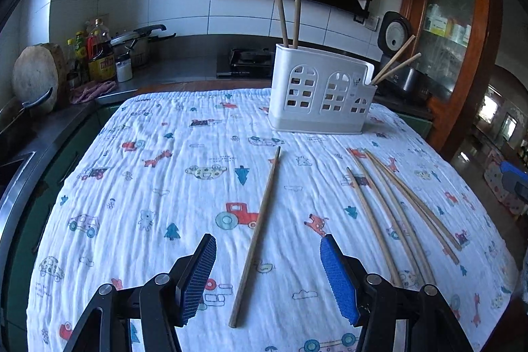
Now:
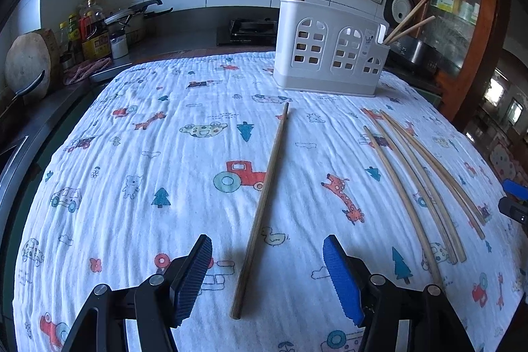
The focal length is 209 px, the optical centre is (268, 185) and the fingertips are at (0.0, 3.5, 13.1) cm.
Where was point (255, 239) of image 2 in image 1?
[249, 267]
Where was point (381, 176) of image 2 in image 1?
[358, 214]
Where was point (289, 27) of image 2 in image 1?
[283, 74]
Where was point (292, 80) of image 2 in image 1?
[284, 122]
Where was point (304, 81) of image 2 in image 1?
[296, 123]
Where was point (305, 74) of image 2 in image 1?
[297, 117]
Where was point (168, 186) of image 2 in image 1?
[178, 222]
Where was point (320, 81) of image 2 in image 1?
[310, 123]
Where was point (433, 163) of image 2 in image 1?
[410, 197]
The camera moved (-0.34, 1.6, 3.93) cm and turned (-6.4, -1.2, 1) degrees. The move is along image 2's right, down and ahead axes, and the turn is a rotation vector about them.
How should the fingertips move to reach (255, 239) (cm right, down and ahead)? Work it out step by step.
Match in image 1: (249, 267)
Lens distortion: small
Corrected for the turn = (249, 267) rotated by (6.4, 1.2, -1) degrees = (255, 241)
Shift in y = 241 - 239 = 2 px, too small to triangulate
Estimated depth ~ 13.6 cm
Right of the camera = (x - centre x) * depth / focal length = (255 - 268) * 13.6 / 209 = -0.8 cm
Down from the camera = (y - centre y) * depth / focal length = (239 - 185) * 13.6 / 209 = 3.5 cm
Offset = (right, down, depth) - fingertips = (-0.8, 3.5, 13.6) - (0.0, 3.5, 13.1) = (-0.8, 0.0, 0.5) cm
Between the fingers? yes
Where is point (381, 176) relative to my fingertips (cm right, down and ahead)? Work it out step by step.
Match in image 1: (358, 214)
Lens distortion: too large to triangulate
Estimated depth ~ 18.9 cm
Right of the camera ~ 11.4 cm
Down from the camera ~ -0.9 cm
Offset = (right, down, depth) - fingertips = (11.4, -0.9, 18.9) - (0.0, 3.5, 13.1) = (11.4, -4.4, 5.8) cm
Between the fingers? no
